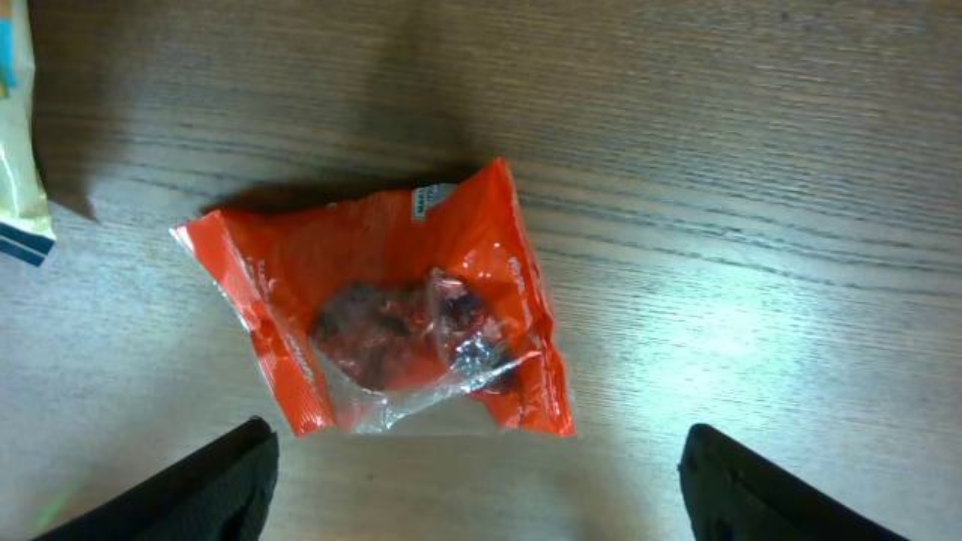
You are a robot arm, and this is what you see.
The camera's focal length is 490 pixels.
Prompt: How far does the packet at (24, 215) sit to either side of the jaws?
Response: Centering the tool tip on the packet at (24, 215) calls for a sideways translation of 18.0 centimetres to the left.

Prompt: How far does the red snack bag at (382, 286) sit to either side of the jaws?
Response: Centering the tool tip on the red snack bag calls for a sideways translation of 3.3 centimetres to the left.

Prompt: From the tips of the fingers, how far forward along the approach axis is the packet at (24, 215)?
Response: Along the gripper's pointing direction, the packet at (24, 215) lies ahead of the fingertips by 11.0 centimetres.

